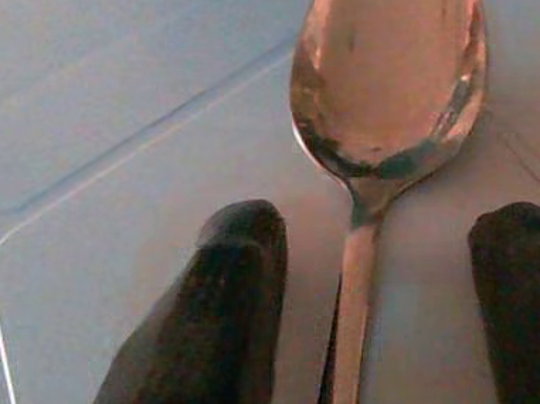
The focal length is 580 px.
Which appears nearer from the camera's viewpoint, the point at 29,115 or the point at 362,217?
the point at 362,217

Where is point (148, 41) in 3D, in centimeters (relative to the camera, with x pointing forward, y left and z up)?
(15.1, 3.1, 4.1)

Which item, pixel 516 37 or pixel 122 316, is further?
pixel 516 37

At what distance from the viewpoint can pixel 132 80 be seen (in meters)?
0.144

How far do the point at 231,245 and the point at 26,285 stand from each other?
56 millimetres

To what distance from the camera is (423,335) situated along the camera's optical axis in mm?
98

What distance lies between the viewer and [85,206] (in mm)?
125

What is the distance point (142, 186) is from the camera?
0.408 feet

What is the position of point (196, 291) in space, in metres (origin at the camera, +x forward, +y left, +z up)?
(0.072, 0.009, -0.011)

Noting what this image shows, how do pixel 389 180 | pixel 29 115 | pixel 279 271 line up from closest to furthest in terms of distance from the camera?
pixel 279 271
pixel 389 180
pixel 29 115

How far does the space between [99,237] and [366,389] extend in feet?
0.198

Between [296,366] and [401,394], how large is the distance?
1.8 cm

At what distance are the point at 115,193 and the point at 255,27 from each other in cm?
5.4

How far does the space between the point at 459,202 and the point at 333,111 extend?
0.031 m

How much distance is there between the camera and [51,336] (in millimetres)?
108

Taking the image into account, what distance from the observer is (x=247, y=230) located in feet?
0.289

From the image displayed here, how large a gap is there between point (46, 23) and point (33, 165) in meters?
0.051

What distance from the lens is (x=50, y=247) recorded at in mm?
120

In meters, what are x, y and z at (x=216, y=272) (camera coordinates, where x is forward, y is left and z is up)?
(0.075, 0.007, -0.009)

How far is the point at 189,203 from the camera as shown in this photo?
0.389 ft

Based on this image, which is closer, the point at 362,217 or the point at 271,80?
the point at 362,217

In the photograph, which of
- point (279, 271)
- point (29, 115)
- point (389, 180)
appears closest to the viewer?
point (279, 271)

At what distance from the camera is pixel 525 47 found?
12.5cm
